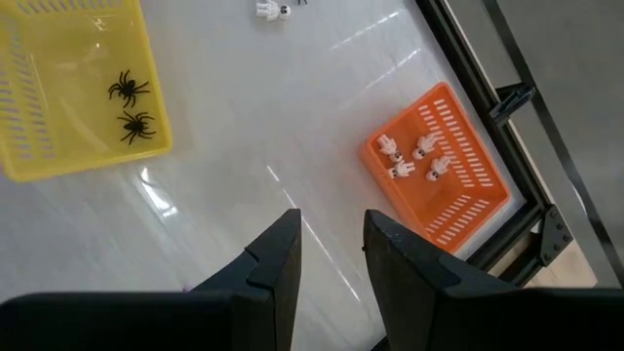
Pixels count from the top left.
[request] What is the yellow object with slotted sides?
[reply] It is a shallow plastic basket.
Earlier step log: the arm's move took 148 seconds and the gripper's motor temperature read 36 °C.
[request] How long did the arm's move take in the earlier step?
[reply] The arm's move took 148 seconds.
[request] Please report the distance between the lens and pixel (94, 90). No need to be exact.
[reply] Approximately 28 cm
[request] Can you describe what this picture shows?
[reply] A gripper's two black fingers point over a shiny pale surface holding a yellow basket with two black toy spiders, an orange basket with small white skeleton-like figures, and another white figure lying outside the baskets, with a black frame along one side.
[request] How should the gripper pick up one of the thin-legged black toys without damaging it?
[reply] Grip it gently around its central body rather than by its thin legs.
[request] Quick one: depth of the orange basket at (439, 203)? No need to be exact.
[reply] Approximately 38 cm
